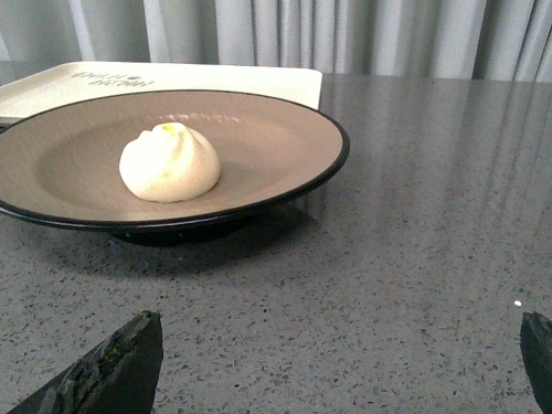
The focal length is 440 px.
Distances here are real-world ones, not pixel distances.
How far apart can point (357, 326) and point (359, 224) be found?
0.095 metres

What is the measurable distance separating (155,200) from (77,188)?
2.21 inches

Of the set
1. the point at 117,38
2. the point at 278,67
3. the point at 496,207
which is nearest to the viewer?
the point at 496,207

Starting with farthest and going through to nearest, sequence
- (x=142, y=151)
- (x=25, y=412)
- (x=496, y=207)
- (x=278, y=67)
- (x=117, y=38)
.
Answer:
(x=117, y=38)
(x=278, y=67)
(x=496, y=207)
(x=142, y=151)
(x=25, y=412)

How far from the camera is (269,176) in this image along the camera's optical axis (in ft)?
0.937

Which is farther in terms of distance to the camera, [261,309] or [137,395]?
[261,309]

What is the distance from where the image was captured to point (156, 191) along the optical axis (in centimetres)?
24.9

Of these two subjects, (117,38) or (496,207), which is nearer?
(496,207)

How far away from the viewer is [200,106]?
14.39 inches

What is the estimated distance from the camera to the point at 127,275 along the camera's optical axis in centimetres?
23.4

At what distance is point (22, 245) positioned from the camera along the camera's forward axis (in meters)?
0.260

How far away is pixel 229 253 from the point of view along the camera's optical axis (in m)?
0.252

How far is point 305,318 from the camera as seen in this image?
203 millimetres

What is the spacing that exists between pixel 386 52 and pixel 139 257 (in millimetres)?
568

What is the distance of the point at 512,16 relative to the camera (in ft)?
2.080

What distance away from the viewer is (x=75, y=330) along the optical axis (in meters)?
0.198

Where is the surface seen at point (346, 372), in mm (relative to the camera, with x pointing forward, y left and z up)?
(174, -28, -67)

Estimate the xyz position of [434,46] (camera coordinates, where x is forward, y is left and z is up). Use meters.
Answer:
(0.692, -0.251, 0.253)

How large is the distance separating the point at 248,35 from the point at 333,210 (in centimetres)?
48.1

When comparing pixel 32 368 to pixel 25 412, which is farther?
pixel 32 368

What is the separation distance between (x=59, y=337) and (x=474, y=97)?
0.562 meters

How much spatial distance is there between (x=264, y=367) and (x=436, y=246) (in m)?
0.135

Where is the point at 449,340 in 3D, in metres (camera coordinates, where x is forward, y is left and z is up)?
(0.189, -0.077, -0.059)
